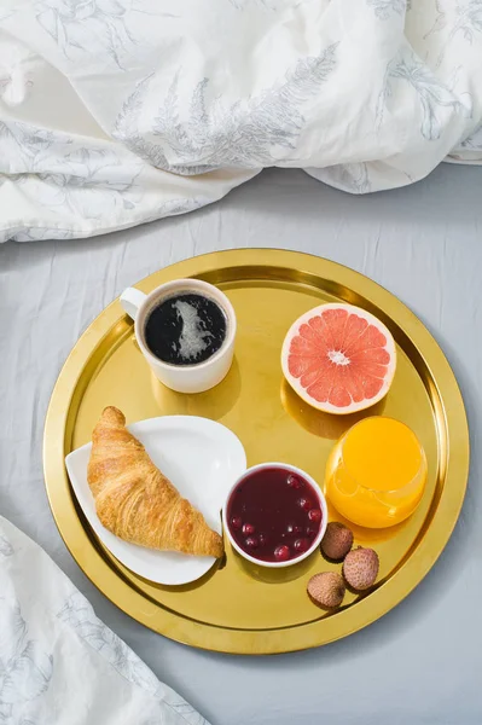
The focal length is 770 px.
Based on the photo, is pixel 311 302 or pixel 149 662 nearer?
pixel 149 662

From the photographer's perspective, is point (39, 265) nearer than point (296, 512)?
No

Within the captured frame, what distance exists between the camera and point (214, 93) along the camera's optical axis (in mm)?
1082

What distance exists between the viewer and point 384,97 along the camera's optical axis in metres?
1.05

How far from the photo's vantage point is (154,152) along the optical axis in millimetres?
1142

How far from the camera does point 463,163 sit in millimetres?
1222

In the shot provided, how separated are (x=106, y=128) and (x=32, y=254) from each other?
0.22m

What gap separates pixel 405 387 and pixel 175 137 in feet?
1.57

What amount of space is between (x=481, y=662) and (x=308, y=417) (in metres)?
0.37

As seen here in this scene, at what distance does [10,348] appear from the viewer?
3.67 ft

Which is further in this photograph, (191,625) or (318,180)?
(318,180)

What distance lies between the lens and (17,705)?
0.84 m

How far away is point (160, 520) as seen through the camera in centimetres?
92

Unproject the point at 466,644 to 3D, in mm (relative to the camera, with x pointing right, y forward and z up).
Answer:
(278, 950, -347)

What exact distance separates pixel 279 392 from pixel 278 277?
0.19m

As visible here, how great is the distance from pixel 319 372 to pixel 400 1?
0.53 metres

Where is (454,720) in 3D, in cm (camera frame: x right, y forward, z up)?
(26, 93, -43)

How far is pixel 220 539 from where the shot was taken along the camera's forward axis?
0.94m

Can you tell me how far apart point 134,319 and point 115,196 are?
26cm

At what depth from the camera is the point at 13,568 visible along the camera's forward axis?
35.6 inches

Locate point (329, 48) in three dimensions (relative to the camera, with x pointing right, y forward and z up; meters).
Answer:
(0.12, 1.07, 0.43)
